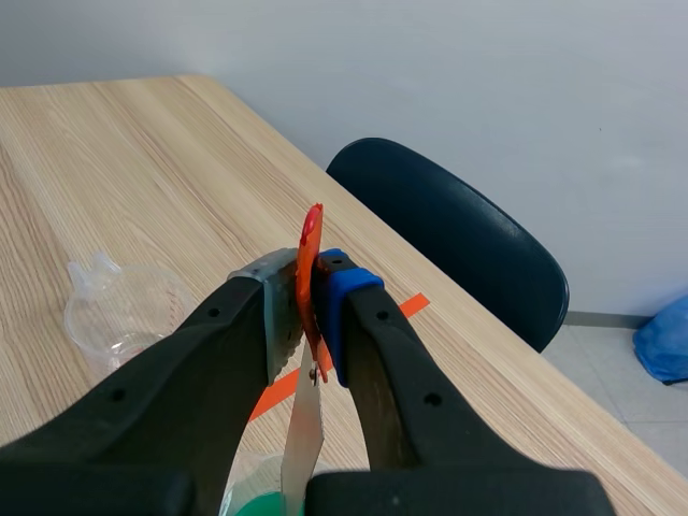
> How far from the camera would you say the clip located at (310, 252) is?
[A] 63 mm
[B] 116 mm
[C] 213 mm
B
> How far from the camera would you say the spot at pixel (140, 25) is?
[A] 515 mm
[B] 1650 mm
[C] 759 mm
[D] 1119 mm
C
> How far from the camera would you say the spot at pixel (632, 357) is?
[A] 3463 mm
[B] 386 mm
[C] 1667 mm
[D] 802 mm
C
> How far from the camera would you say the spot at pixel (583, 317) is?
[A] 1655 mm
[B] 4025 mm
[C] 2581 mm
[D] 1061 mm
A
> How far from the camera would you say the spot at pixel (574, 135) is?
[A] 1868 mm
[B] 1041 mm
B
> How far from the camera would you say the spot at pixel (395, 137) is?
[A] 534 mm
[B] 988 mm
B
